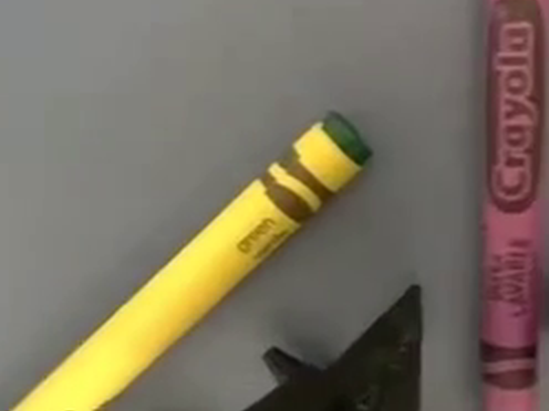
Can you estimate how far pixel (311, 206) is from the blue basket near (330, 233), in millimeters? The camera can't see the blue basket from here.
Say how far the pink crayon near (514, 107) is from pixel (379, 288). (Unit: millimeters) Looks like 33mm.
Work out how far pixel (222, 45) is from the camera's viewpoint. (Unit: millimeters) Roughly 100mm.
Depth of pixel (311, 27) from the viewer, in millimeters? That's 99mm.
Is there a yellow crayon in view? yes
